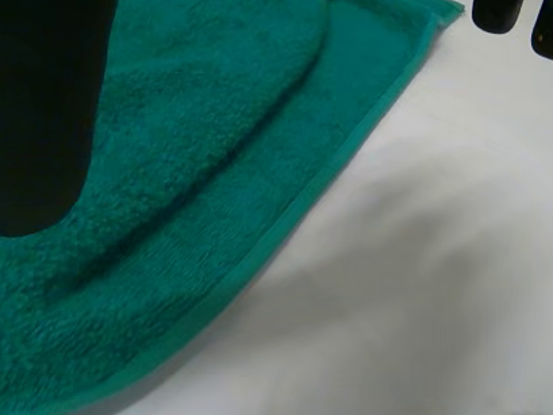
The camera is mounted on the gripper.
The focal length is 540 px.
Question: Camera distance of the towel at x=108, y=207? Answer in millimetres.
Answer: approximately 193 millimetres

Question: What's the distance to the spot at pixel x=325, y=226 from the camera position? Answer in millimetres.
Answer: approximately 223 millimetres

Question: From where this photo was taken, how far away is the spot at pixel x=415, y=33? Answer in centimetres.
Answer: approximately 35.6 centimetres

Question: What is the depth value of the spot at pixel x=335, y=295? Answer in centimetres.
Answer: approximately 19.9 centimetres

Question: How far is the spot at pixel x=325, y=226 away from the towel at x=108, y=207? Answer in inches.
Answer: approximately 3.3 inches

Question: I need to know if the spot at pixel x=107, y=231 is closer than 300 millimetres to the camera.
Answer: yep

